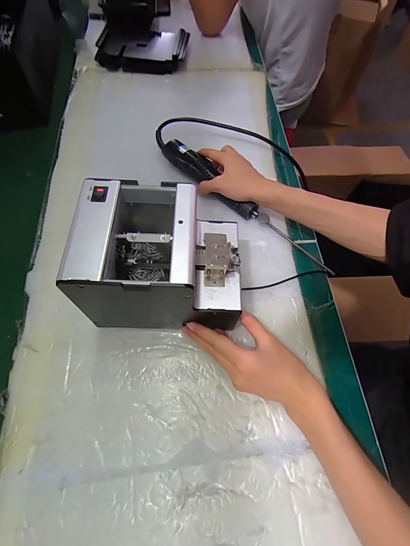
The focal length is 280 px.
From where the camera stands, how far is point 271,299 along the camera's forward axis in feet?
1.33

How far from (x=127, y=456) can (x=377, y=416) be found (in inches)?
12.58

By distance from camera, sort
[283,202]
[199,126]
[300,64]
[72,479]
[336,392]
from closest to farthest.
1. [72,479]
2. [336,392]
3. [283,202]
4. [199,126]
5. [300,64]

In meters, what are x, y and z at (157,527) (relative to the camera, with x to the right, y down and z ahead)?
(-0.049, 0.259, 0.286)

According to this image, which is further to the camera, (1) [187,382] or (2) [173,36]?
(2) [173,36]

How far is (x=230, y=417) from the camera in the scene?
0.33 meters

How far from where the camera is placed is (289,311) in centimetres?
39.7

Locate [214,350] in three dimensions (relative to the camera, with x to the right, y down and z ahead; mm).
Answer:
(11, 91, 328)

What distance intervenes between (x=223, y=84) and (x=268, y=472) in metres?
0.69

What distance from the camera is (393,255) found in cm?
35.7

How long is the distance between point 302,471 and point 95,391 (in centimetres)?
25.5

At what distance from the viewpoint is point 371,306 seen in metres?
0.78

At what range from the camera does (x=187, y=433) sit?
1.065 ft

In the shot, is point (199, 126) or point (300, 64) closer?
point (199, 126)

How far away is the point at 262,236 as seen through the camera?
45.2 cm

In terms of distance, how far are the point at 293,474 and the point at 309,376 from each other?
0.11m

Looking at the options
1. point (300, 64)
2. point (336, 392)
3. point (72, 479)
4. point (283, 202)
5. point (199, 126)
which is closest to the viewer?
point (72, 479)

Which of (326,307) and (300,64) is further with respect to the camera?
(300,64)

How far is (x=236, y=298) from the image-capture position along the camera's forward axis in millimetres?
323

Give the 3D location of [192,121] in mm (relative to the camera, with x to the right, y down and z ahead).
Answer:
(-23, -282, 523)

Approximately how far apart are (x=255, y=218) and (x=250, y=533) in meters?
0.40

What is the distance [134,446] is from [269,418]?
0.16 meters

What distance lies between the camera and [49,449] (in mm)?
311
